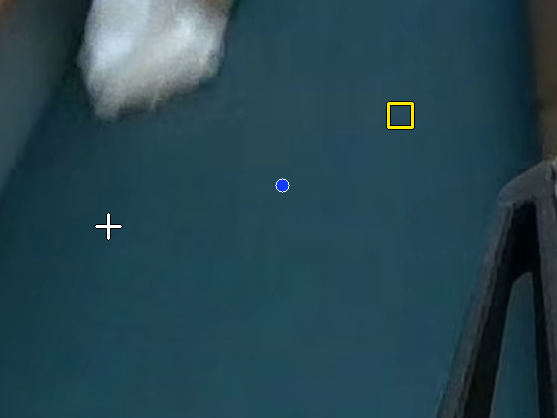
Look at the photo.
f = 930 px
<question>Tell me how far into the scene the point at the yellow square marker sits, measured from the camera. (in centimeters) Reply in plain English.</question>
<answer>Maybe 86 centimetres.</answer>
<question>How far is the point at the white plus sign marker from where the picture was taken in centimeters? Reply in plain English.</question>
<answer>Maybe 82 centimetres.</answer>
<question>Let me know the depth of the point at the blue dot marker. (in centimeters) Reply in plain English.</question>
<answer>Close to 82 centimetres.</answer>
